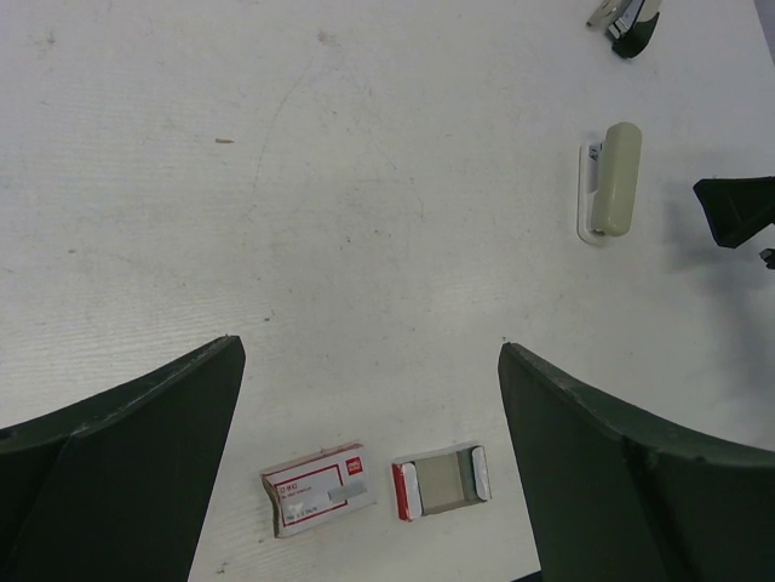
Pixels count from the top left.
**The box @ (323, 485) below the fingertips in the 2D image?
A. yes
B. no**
A

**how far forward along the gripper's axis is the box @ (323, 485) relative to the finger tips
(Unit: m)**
0.017 meters

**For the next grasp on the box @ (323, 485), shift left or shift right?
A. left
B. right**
A

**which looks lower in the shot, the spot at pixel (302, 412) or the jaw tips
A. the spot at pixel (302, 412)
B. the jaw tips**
A

